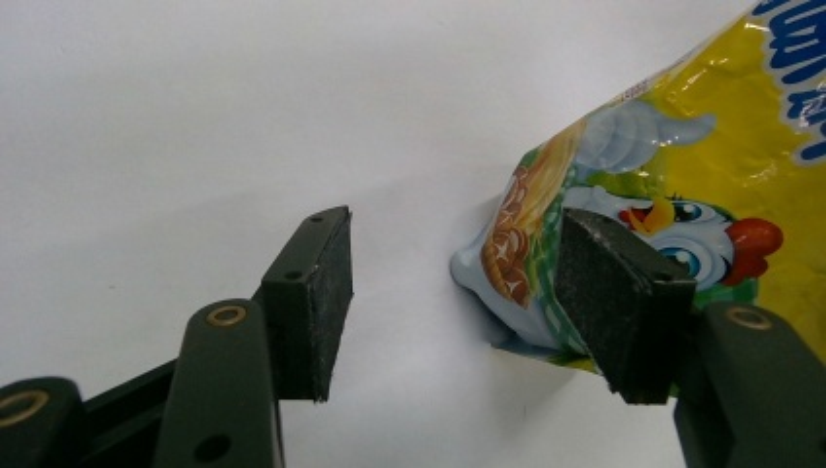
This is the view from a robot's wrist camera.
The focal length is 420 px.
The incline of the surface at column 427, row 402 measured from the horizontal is 0°.
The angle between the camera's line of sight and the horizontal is 58°.
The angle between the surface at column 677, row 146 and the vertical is 29°.
